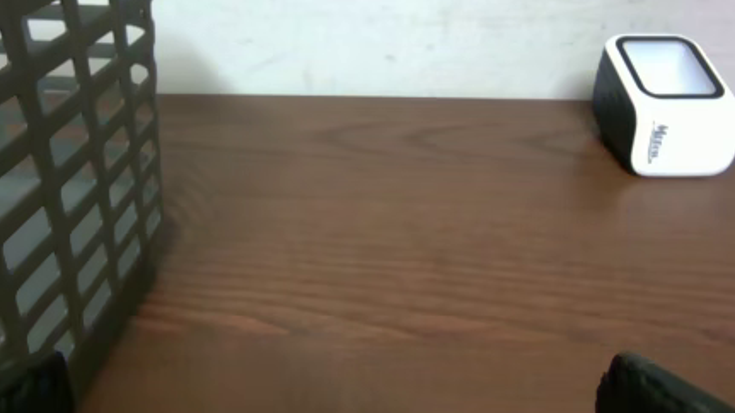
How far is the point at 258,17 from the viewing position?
564mm

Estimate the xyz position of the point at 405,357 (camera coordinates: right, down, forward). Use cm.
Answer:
(2.0, 8.3, 31.2)

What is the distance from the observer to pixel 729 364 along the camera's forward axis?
1.043 feet

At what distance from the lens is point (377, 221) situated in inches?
16.46

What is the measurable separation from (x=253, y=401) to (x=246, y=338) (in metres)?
0.04

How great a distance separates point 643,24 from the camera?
1.882ft

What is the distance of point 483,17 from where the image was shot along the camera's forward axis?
22.35 inches

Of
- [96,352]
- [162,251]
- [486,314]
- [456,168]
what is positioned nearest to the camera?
[96,352]

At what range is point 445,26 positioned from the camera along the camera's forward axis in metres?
0.57

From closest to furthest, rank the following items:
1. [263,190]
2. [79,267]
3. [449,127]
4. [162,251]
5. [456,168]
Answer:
[79,267] → [162,251] → [263,190] → [456,168] → [449,127]

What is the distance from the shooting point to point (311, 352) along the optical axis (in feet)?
1.03

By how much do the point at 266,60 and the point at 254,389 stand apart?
39.6cm

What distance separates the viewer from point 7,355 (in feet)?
0.64

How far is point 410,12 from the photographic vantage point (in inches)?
22.18

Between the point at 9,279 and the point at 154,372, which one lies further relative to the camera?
the point at 154,372

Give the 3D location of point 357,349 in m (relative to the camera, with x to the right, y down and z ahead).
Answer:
(-0.006, 0.080, 0.317)

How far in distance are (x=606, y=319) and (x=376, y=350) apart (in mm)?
141

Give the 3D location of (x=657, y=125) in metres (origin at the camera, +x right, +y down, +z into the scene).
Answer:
(0.232, -0.066, 0.456)

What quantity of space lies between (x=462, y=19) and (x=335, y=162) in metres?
0.21

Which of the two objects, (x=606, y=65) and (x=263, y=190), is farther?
(x=606, y=65)

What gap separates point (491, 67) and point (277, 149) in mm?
252

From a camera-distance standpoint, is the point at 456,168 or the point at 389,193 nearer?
the point at 389,193

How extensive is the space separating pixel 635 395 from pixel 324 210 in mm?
350
